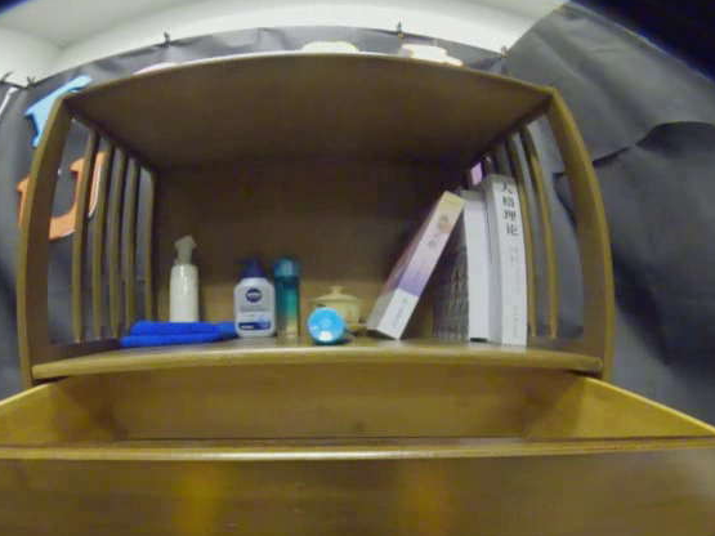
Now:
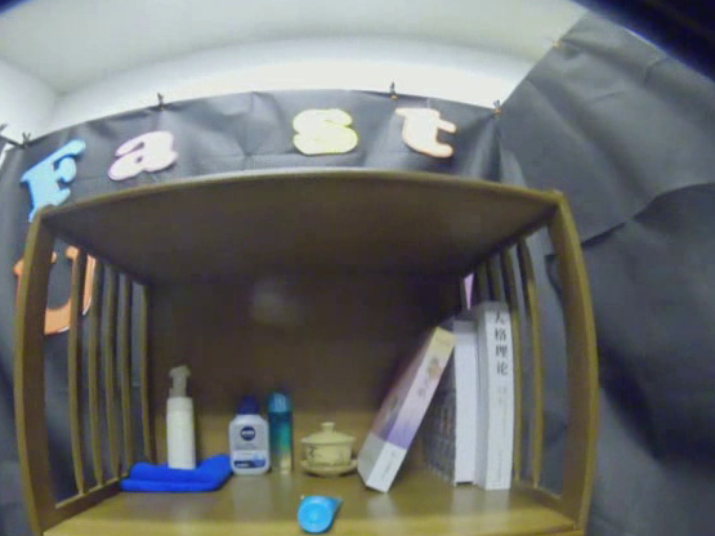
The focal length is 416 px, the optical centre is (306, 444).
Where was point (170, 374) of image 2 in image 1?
[175, 246]
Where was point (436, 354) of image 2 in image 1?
[444, 213]
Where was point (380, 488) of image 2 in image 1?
[392, 335]
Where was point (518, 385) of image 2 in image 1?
[529, 246]
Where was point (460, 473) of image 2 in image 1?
[474, 329]
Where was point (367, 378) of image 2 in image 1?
[376, 253]
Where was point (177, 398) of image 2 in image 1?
[181, 266]
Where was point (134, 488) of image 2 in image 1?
[134, 344]
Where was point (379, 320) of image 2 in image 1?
[387, 201]
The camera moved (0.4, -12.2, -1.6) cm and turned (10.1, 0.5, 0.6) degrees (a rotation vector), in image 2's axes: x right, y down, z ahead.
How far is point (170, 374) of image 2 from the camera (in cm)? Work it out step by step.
Same point in image 1: (175, 246)
Lens distortion: too large to triangulate
Depth by eye ≈ 65.2 cm
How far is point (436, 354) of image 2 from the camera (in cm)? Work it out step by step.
Same point in image 1: (444, 213)
Lens distortion: too large to triangulate
Depth by eye ≈ 48.6 cm
